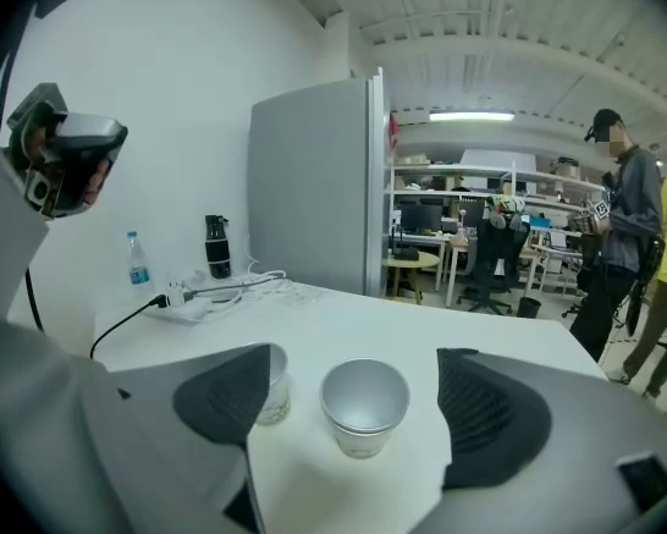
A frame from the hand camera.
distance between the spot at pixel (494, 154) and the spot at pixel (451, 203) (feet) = 5.5
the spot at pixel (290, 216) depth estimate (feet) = 2.3
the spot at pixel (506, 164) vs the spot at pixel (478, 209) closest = spot at pixel (478, 209)
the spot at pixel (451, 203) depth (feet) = 8.3
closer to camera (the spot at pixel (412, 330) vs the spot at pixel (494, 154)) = spot at pixel (412, 330)
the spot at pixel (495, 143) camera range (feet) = 7.0
